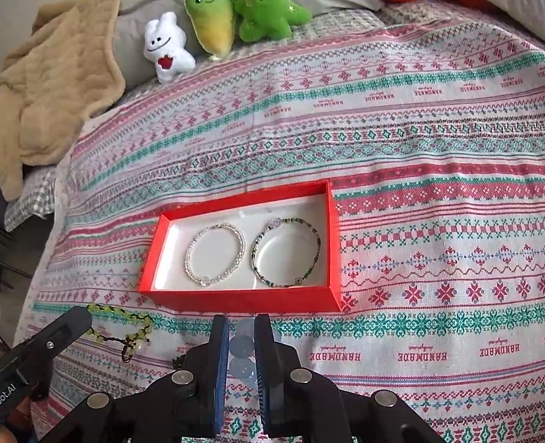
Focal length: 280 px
Quick one: depth of the point at (x=30, y=344) in centimetres? Digits only.
11.5
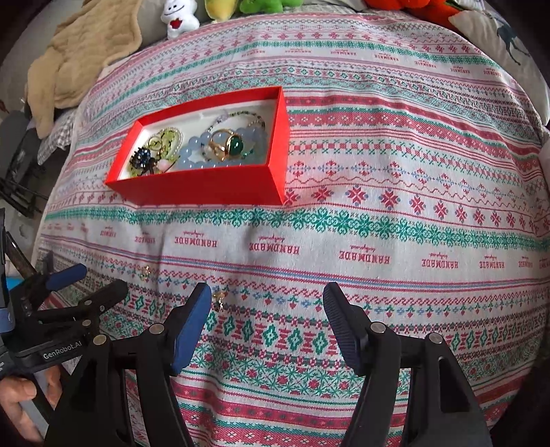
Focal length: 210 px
Quick one: depth of the point at (x=241, y=209) in centimetres? Digits only.
18.3
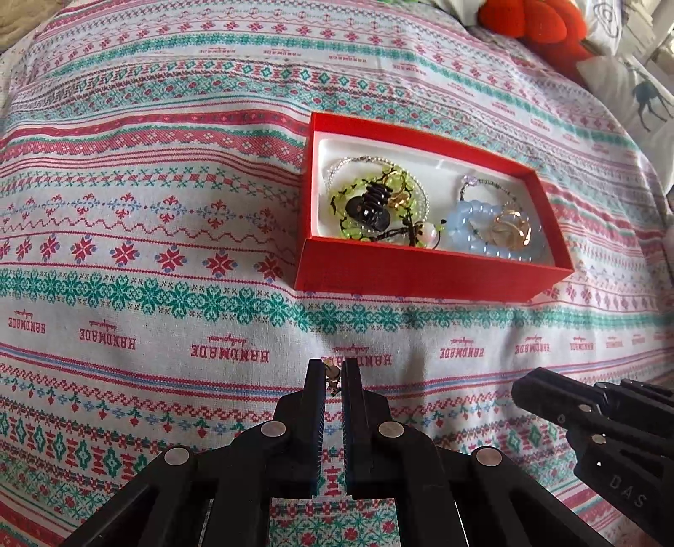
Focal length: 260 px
Quick one: depth of the point at (x=328, y=226) in centimetres? Digits only.
15.6
